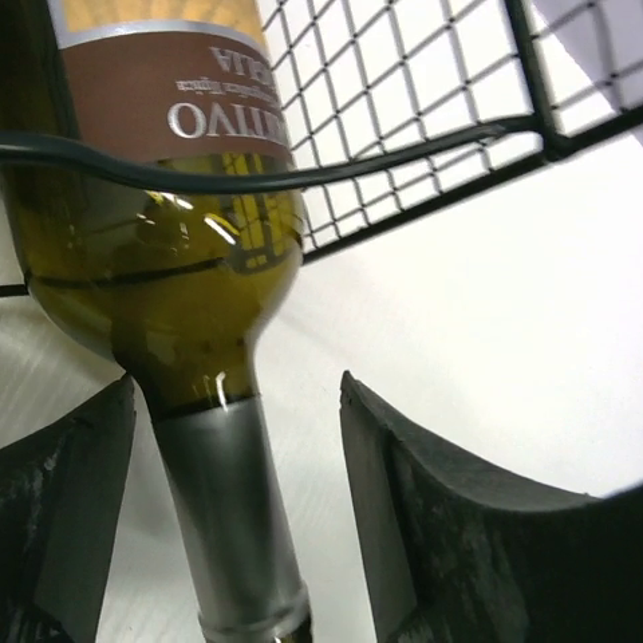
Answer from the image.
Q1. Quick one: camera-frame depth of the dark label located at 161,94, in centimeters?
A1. 10.9 cm, roughly.

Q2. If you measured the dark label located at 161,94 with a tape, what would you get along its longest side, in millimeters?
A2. I make the dark label located at 161,94 about 47 mm.

